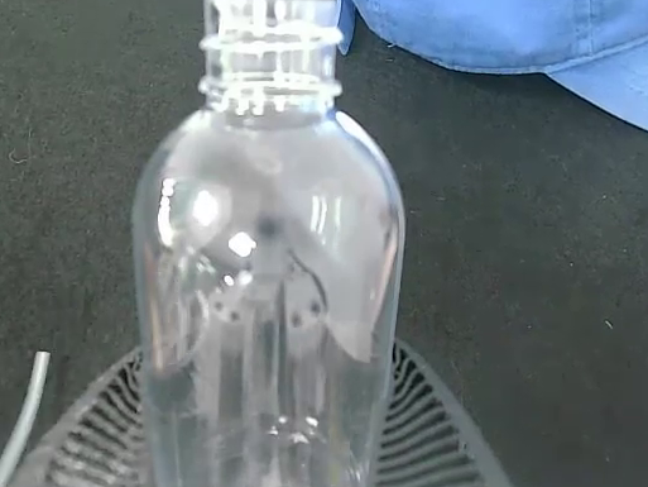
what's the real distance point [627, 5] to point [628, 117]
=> ~4.7 cm
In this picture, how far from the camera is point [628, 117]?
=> ~25.3 cm
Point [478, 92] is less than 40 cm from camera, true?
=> Yes
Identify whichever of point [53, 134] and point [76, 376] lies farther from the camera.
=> Point [53, 134]
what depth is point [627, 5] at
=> ~22.8 cm
